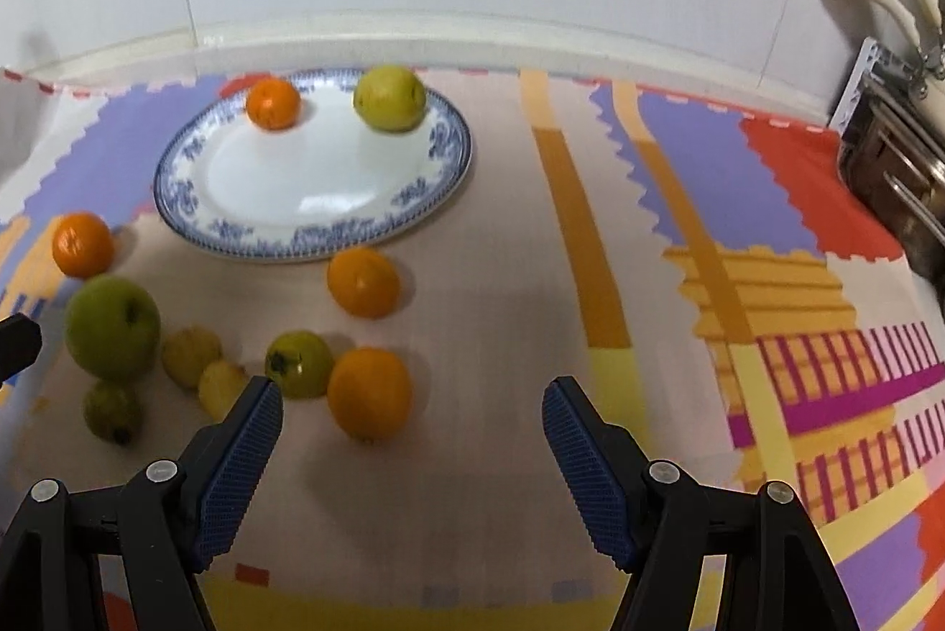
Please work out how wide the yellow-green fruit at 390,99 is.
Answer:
Approx. 5.0 cm.
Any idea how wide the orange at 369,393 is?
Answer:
Approx. 3.2 cm.
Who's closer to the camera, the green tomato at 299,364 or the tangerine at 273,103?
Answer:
The green tomato.
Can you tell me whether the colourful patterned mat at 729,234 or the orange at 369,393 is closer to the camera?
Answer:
The orange.
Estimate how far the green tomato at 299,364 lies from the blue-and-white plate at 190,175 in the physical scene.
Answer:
Approx. 17.6 cm.
